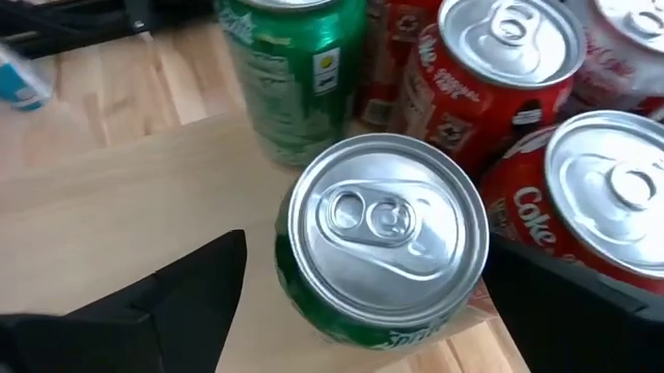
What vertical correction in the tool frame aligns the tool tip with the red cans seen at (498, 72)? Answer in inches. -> up: 2.1
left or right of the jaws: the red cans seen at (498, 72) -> right
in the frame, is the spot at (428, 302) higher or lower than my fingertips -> lower
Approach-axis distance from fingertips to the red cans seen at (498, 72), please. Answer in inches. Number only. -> 1.0
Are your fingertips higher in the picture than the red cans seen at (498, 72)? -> no
